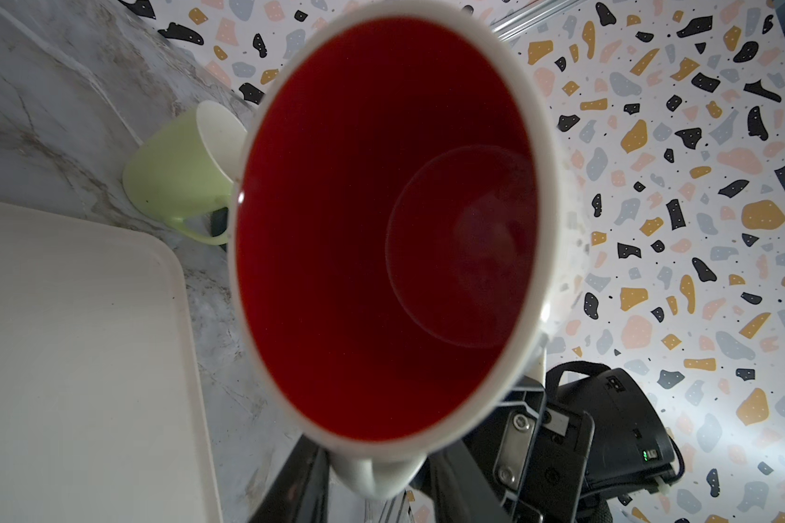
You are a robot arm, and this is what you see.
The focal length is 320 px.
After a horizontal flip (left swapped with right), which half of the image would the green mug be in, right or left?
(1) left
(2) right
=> (2)
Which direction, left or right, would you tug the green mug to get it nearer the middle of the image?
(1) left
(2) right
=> (2)
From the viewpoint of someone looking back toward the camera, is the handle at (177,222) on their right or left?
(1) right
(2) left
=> (1)
